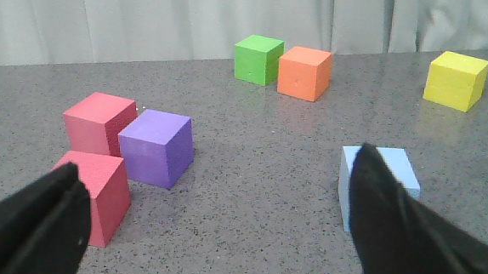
- The rough block located at (103, 174) won't move. To reach it, does the smoother block located at (305, 67) go up or down in the image?
- Down
- Horizontal direction for moving the rough block located at (103, 174) to the yellow cube located at (456, 79)? (left/right)
- Right
- Image-space vertical direction of the purple cube located at (156, 143) relative to the smoother block located at (305, 67): up or down?
- Down
- The yellow cube located at (456, 79) is the target. Does the rough block located at (103, 174) need to go farther from the camera or closer to it to reach it? Answer with one word.
- Farther
- The smoother block located at (305, 67) is where the yellow cube located at (456, 79) has to end up. Which way does it move, left or right?
- Left
